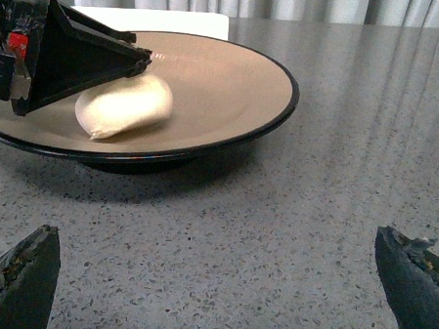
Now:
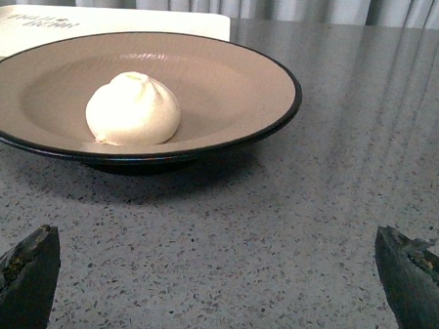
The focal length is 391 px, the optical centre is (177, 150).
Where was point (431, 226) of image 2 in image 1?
[428, 225]
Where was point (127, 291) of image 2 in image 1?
[123, 289]
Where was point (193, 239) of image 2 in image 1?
[189, 238]
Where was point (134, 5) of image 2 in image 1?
[133, 4]
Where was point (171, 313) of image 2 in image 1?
[167, 312]
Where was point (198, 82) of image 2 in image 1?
[196, 81]
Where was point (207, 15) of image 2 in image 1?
[206, 14]
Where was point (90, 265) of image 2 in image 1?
[86, 263]
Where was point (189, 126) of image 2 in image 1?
[185, 124]
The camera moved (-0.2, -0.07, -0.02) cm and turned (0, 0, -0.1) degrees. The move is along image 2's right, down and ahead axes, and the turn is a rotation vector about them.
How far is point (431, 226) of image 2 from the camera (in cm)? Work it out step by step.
Same point in image 1: (428, 225)
Lens distortion: small
Corrected for the turn = (428, 225) rotated by (0, 0, 0.1) degrees = (428, 225)
Disparity in x = 428 - 431 = -3 px, too small to triangulate
Estimated depth ≈ 21.5 cm
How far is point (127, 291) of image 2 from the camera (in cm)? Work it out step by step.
Same point in image 1: (123, 289)
Lens distortion: small
Corrected for the turn = (123, 289) rotated by (0, 0, 0.1) degrees = (123, 289)
Disparity in x = 123 - 127 = -4 px, too small to triangulate
Estimated depth ≈ 17.3 cm
